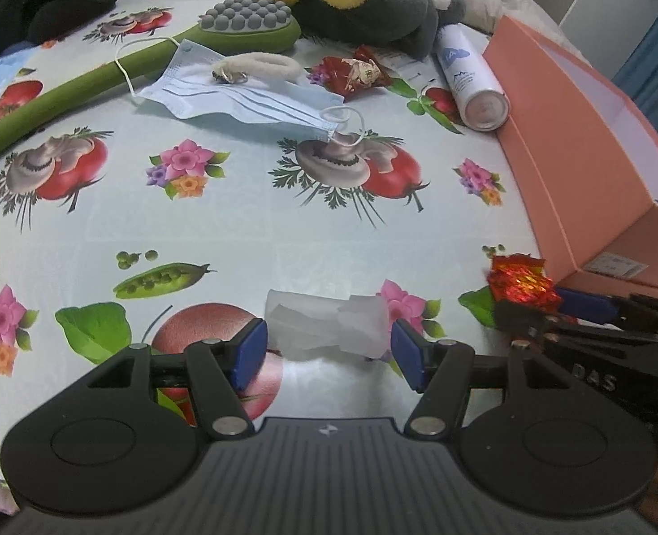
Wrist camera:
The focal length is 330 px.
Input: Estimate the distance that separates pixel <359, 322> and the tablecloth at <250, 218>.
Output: 9.9 cm
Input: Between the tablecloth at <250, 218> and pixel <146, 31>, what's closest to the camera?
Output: the tablecloth at <250, 218>
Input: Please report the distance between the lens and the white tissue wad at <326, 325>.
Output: 16.0 cm
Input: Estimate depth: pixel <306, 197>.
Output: 22.6 cm
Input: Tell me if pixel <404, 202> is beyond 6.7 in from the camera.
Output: yes
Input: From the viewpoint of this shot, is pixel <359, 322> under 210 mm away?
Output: yes
